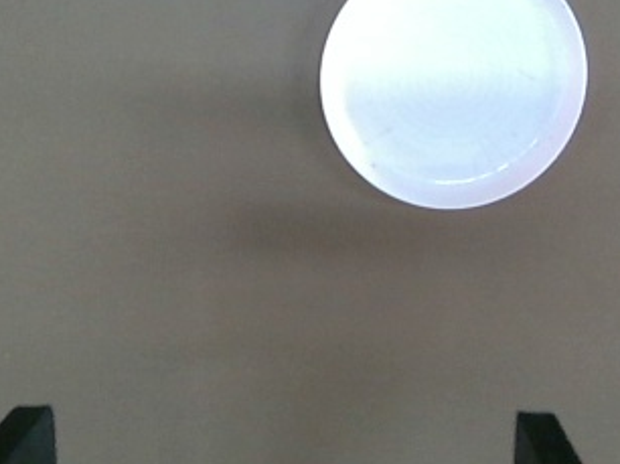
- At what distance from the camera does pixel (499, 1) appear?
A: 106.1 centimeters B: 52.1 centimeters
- B
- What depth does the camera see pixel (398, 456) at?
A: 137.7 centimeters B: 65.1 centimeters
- B
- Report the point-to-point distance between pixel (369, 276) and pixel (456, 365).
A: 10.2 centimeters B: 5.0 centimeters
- A
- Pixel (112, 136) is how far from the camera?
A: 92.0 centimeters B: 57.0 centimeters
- B
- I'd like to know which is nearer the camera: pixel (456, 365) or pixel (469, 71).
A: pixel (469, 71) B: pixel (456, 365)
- A
